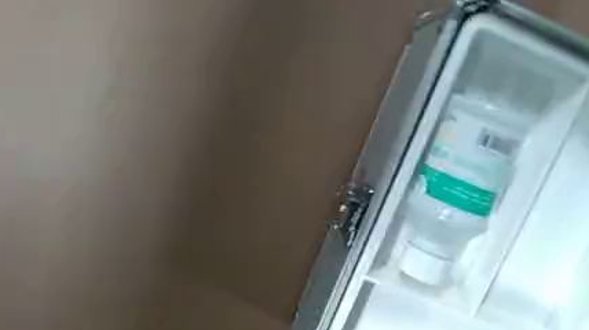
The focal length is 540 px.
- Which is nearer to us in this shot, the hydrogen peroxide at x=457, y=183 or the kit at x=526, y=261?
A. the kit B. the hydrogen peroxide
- B
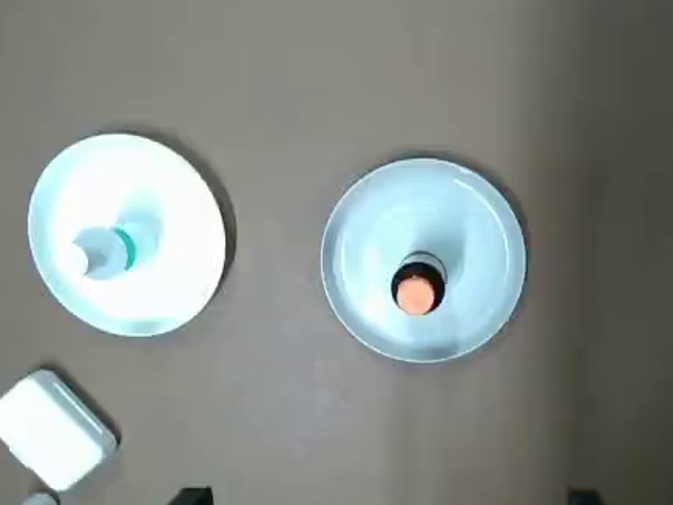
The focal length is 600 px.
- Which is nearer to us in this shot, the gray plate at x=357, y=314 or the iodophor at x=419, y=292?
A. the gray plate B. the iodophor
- B
